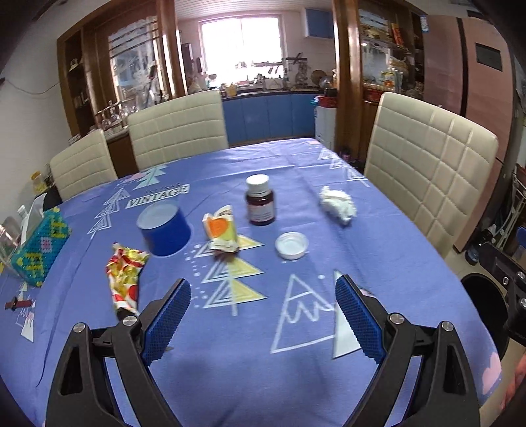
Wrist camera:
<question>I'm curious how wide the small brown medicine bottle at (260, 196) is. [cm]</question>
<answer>I'd estimate 4.0 centimetres.</answer>
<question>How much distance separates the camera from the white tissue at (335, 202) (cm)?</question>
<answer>The depth is 28.3 centimetres.</answer>
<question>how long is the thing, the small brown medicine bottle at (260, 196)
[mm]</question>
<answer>Looks like 76 millimetres.</answer>
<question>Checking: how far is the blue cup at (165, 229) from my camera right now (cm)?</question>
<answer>Maybe 25.8 centimetres.</answer>
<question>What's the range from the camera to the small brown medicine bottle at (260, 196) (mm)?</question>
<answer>The small brown medicine bottle at (260, 196) sits about 283 millimetres away.</answer>
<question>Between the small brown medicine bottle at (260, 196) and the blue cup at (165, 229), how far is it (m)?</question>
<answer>Close to 0.142 metres.</answer>
